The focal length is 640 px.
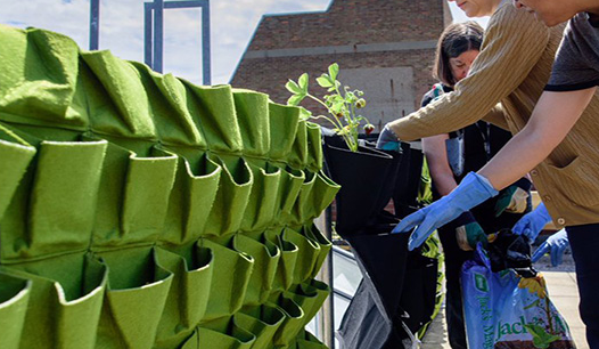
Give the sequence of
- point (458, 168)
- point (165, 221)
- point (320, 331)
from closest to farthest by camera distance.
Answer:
1. point (165, 221)
2. point (320, 331)
3. point (458, 168)

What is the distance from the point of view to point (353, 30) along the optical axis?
867 inches

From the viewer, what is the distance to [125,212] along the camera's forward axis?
0.77 metres

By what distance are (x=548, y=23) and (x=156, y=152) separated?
4.55 feet

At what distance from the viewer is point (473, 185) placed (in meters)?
2.11

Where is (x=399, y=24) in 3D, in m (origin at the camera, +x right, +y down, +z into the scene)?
(3.36, -5.02, 21.64)

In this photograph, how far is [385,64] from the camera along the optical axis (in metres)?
21.4

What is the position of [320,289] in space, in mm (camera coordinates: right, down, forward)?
(54, 292, 1615)

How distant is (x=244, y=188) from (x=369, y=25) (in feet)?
70.7

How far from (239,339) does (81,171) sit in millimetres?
510

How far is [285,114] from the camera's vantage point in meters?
1.31

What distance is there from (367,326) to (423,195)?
116cm

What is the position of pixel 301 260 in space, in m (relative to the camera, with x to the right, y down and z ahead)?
(0.00, 0.20, 1.47)

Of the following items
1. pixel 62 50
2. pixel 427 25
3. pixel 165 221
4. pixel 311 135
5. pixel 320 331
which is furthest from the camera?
pixel 427 25

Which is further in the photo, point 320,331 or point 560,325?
point 560,325

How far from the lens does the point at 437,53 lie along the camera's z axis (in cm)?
287

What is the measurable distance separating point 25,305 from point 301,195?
870mm

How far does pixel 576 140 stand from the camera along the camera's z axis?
206cm

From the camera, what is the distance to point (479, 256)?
251cm

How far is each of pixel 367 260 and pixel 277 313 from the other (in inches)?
21.0

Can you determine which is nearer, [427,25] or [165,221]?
[165,221]

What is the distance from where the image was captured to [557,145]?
2055mm

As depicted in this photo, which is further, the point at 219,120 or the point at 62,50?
the point at 219,120
